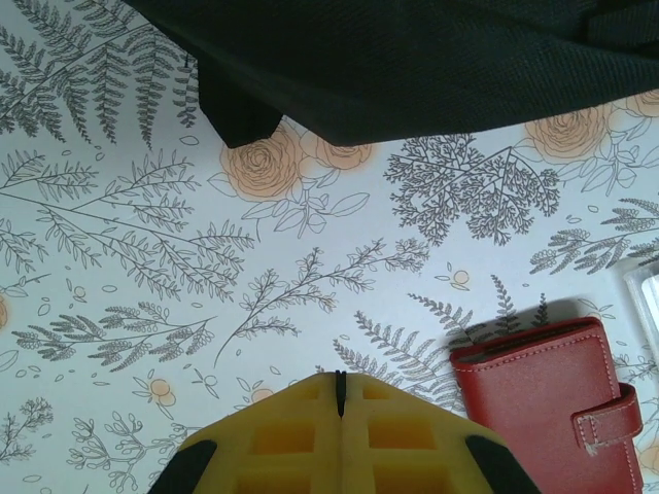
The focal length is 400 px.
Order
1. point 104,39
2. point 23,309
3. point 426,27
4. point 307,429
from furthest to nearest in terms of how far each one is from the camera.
point 23,309 → point 104,39 → point 426,27 → point 307,429

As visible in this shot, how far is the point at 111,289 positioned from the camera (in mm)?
212

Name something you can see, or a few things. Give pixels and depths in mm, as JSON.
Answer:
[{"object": "red wallet", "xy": [546, 406], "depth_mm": 199}]

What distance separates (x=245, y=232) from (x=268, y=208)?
0.67 inches

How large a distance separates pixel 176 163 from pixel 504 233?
16.6 cm

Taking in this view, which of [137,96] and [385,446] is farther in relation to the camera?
[137,96]

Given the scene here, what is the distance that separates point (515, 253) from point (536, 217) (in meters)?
0.020

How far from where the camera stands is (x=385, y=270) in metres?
0.205

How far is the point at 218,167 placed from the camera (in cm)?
19.7

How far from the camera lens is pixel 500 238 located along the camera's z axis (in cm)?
20.1

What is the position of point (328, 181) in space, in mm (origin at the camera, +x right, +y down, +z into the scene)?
(-2, -32, 197)

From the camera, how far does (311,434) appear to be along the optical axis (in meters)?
0.071

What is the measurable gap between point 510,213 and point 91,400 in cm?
25.0

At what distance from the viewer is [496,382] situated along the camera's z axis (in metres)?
0.198

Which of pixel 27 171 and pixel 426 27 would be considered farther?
pixel 27 171

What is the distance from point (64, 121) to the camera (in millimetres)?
195

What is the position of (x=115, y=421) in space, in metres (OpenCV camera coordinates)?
(-0.125, 0.100, 0.228)

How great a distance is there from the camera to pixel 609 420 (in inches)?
7.80
